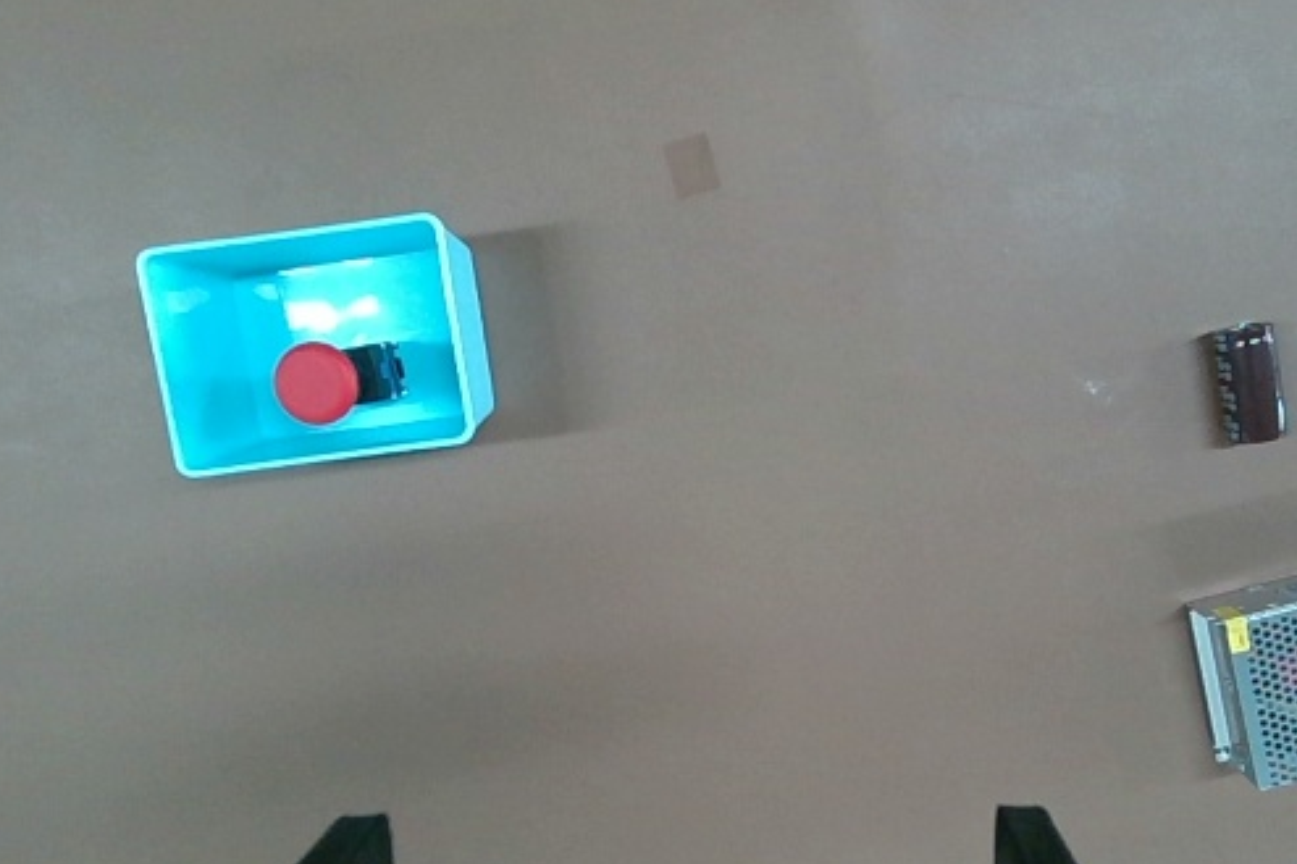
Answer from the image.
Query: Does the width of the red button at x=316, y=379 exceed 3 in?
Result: No
